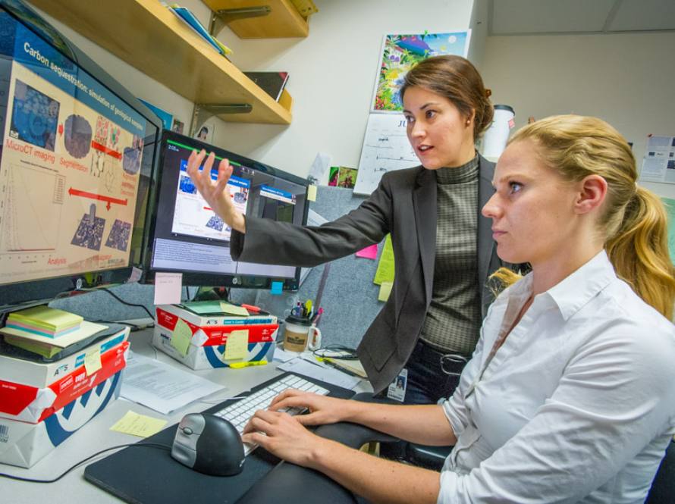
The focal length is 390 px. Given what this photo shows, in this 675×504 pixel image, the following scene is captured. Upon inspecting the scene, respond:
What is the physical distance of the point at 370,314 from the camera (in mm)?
1343

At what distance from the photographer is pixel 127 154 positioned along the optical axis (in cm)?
73

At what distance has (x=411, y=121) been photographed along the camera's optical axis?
3.35 feet

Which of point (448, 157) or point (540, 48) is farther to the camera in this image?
point (540, 48)

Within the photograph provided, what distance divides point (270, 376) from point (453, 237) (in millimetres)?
574

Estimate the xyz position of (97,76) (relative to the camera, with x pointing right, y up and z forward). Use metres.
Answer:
(-0.37, 0.27, 0.60)

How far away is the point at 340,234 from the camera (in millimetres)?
960

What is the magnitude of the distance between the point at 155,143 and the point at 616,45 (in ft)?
7.41

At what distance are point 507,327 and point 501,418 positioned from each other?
8.4 inches

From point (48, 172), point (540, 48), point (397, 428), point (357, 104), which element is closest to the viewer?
point (48, 172)

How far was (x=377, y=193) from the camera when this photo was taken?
109 cm

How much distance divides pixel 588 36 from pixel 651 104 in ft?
1.54

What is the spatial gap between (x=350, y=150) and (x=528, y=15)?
1.29 metres

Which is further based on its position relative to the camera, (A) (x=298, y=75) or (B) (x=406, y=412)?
(A) (x=298, y=75)

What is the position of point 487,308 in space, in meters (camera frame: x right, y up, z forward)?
(0.37, -0.14, 0.97)

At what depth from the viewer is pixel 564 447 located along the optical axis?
1.45 ft

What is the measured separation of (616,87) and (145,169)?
2201 millimetres

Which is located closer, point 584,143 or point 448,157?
point 584,143

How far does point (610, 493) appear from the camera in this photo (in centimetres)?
48

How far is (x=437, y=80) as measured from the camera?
94 centimetres

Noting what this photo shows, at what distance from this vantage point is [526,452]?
459 millimetres

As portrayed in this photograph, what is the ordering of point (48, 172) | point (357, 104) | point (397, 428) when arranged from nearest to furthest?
point (48, 172) → point (397, 428) → point (357, 104)

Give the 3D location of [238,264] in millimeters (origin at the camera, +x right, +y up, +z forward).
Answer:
(-276, -36, 1096)
